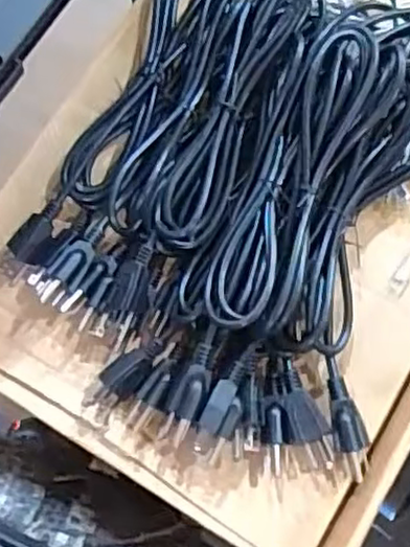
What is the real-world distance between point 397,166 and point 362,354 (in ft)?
0.485

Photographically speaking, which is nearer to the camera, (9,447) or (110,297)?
(110,297)

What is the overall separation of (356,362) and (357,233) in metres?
0.097

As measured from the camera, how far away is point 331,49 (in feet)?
1.698

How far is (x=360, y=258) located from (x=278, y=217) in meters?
0.084

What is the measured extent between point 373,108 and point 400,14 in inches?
3.56

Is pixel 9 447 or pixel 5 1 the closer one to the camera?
pixel 5 1

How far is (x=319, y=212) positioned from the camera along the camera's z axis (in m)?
0.528

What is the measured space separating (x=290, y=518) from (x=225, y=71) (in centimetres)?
33.9

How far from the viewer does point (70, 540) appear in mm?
563

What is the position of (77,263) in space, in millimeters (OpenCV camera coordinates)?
(-94, -9, 525)

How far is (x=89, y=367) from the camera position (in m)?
0.545

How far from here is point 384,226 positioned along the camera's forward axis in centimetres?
56.1

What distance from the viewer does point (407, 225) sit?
1.830 ft

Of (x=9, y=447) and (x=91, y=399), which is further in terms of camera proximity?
(x=9, y=447)

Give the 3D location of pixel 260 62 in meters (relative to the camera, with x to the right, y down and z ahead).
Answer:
(0.043, -0.162, 0.535)

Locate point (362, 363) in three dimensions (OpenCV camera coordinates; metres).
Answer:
(0.116, 0.065, 0.535)

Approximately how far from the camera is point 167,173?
54.7cm

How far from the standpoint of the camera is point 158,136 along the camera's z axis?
1.792 ft

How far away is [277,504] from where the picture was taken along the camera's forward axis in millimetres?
515

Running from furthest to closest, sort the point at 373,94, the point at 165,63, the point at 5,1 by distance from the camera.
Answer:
1. the point at 165,63
2. the point at 373,94
3. the point at 5,1

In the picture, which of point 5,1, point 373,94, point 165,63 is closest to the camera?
point 5,1

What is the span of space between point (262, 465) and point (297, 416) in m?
0.044
